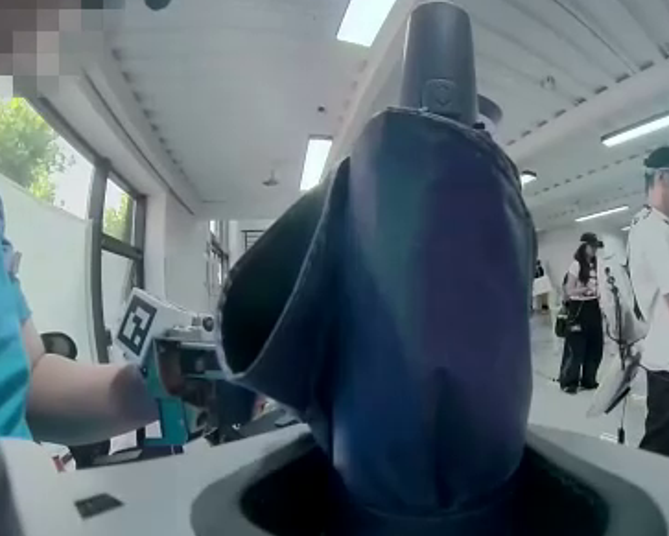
As seen in the photo, which lies farther from the camera: pixel (550, 400) or pixel (430, 498)?
1) pixel (550, 400)
2) pixel (430, 498)
Answer: 1
Could you figure out which of pixel (605, 492) and pixel (257, 177) is farther away?
1) pixel (257, 177)
2) pixel (605, 492)
Answer: 1
Is it pixel (596, 115) or pixel (478, 466) that's farther from the camera?
1) pixel (478, 466)
2) pixel (596, 115)
Answer: 2
